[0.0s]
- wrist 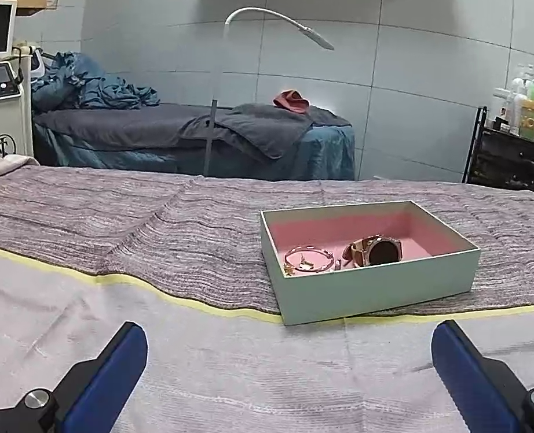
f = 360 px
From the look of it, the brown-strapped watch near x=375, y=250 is 0.36 metres from the camera.
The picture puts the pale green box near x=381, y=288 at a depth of 0.29 metres.
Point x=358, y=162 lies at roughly 1.62 metres from the camera.
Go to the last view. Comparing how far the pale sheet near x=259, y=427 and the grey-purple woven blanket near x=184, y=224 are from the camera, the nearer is the pale sheet.
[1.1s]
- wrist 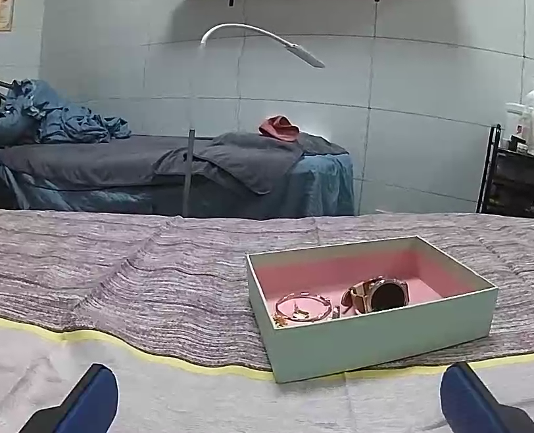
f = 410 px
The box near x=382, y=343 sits 0.29 metres from the camera.
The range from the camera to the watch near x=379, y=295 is 0.35 metres.
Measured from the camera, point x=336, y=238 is 0.57 metres away.
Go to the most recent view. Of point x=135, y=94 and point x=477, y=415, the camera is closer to point x=477, y=415.
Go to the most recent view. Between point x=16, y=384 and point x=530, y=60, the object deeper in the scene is point x=530, y=60.
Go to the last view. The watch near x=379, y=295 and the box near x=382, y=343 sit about 0.07 metres from each other.
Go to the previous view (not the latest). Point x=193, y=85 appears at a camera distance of 1.93 metres.
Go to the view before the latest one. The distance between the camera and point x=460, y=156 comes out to 1.37 metres.
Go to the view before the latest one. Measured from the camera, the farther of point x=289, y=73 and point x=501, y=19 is point x=289, y=73.
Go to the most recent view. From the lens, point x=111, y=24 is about 2.07 metres away.
